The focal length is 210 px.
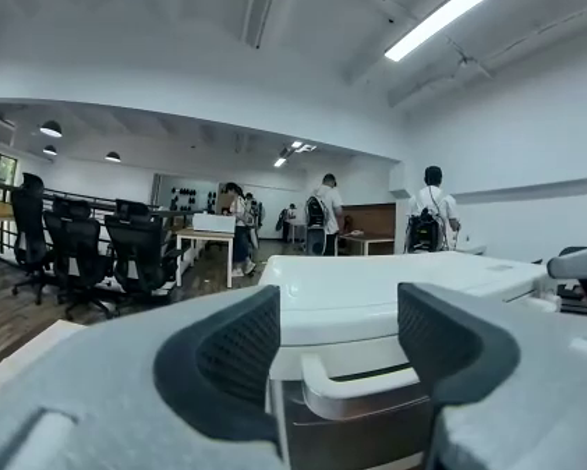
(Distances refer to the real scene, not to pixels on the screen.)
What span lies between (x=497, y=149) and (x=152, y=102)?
4.222 metres

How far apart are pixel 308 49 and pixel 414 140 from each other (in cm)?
225.9

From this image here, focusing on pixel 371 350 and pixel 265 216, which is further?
pixel 265 216

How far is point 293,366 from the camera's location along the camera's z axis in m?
0.162

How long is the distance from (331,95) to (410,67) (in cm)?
127.3

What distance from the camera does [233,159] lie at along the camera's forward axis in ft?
14.900

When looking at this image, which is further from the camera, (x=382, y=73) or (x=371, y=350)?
(x=382, y=73)

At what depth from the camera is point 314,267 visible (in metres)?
0.319

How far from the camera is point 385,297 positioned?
0.193 m

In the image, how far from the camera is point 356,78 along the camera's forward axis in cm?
241.0

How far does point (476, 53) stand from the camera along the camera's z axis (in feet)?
4.211

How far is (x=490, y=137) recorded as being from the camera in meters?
1.683

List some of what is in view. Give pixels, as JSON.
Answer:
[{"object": "handle", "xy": [357, 387]}]

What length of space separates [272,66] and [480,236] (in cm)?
365.0

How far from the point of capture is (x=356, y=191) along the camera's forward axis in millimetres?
4531

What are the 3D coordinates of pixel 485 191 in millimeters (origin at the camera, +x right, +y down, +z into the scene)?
(2385, -427, 1904)

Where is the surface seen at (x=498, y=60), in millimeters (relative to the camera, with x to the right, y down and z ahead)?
(2397, -1996, 1163)

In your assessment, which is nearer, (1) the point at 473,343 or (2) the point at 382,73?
(1) the point at 473,343
